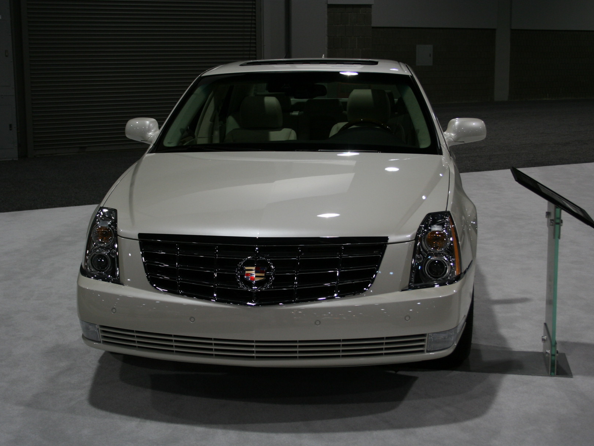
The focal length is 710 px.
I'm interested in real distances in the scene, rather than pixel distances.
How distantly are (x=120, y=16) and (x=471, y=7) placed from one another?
14.1m

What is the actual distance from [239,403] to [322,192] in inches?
36.5

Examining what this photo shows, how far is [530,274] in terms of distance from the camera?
466 cm

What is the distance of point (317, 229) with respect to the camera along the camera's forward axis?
2.60 metres

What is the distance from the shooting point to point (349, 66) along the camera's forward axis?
13.2ft

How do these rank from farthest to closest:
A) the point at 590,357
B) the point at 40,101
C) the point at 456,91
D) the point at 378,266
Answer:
the point at 456,91, the point at 40,101, the point at 590,357, the point at 378,266

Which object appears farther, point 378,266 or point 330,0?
point 330,0

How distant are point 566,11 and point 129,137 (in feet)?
75.0

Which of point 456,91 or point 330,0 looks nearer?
point 330,0

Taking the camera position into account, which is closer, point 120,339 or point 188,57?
point 120,339

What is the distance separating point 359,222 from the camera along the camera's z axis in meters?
2.65

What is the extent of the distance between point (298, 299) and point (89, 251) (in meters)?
0.88

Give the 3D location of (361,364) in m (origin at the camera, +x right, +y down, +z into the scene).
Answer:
(0.24, 0.52, 2.62)

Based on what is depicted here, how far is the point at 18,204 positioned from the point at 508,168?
5705 mm

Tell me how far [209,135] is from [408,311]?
76.3 inches

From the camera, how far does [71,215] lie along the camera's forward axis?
664 centimetres

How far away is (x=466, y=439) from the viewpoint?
263 centimetres

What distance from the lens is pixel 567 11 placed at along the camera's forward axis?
77.7 feet

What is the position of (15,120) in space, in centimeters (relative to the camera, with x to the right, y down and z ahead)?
(-419, -152, 1061)

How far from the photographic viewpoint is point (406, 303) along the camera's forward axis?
2566 millimetres

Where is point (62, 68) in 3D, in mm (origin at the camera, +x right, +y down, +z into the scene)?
(-3632, -2381, 11008)

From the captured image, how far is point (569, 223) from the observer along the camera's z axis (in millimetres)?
5951

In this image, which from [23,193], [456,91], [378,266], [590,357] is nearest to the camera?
[378,266]
